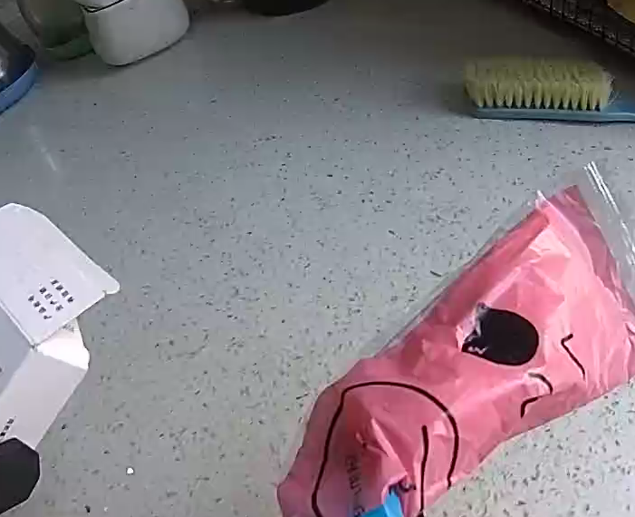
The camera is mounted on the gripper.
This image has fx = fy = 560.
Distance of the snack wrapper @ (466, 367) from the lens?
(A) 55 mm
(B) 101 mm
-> (B)
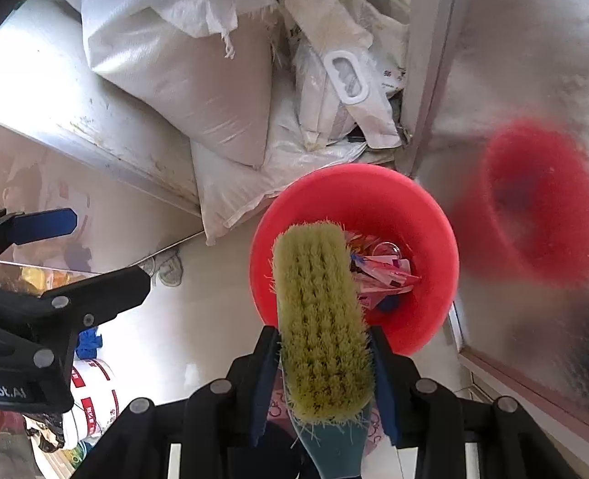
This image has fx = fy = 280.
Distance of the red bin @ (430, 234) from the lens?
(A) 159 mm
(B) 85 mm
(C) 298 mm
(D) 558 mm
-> (C)
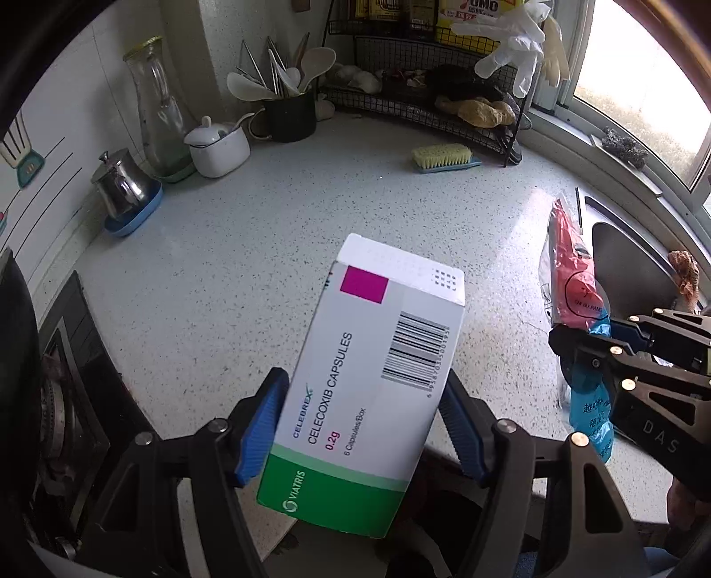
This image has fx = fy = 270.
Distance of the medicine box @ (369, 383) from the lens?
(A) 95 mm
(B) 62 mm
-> (A)
